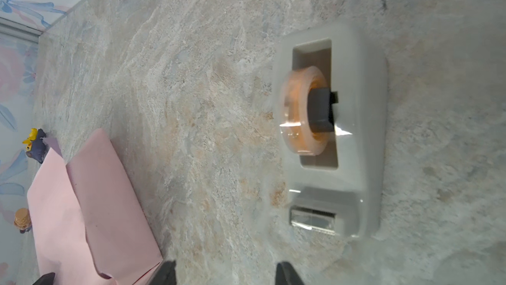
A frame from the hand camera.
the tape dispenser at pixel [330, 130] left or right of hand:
right
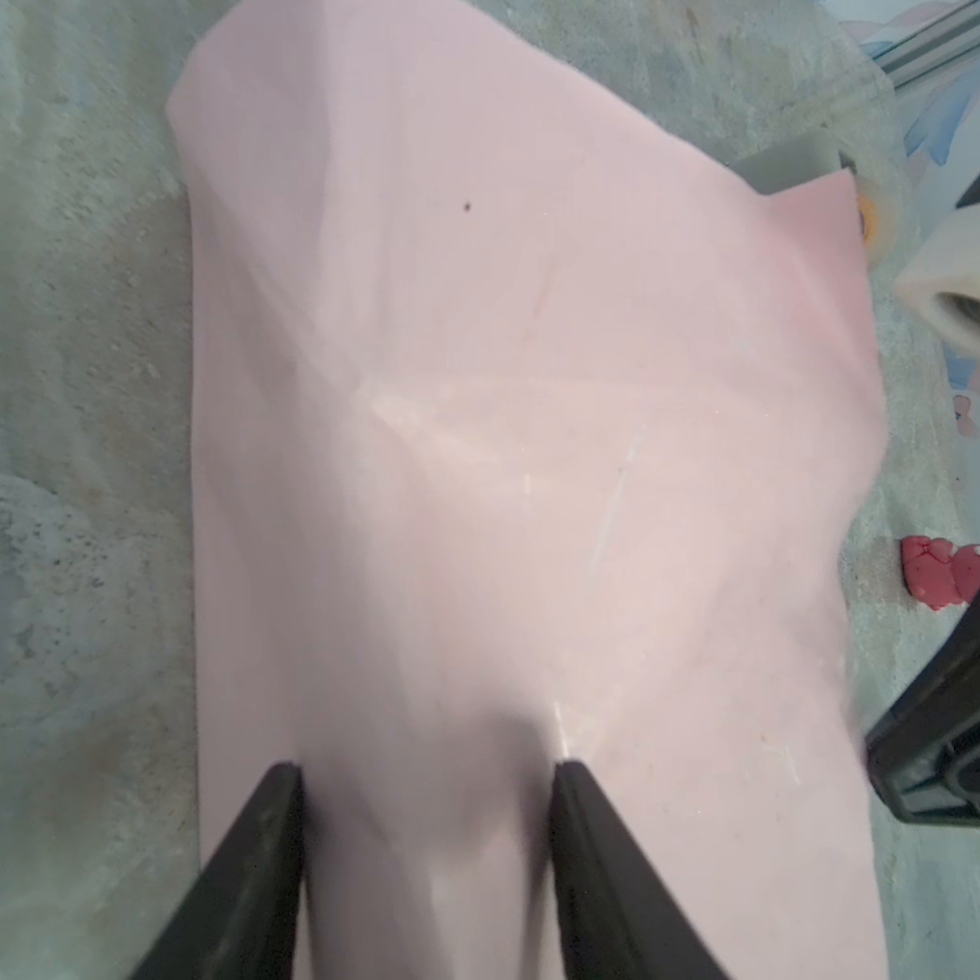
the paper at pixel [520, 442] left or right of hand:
right
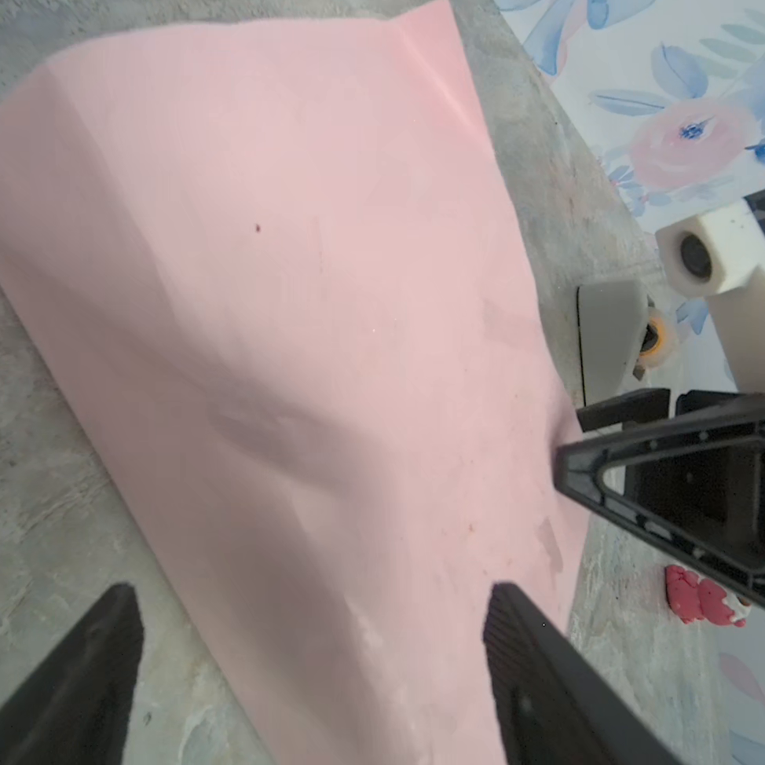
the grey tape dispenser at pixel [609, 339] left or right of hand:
right
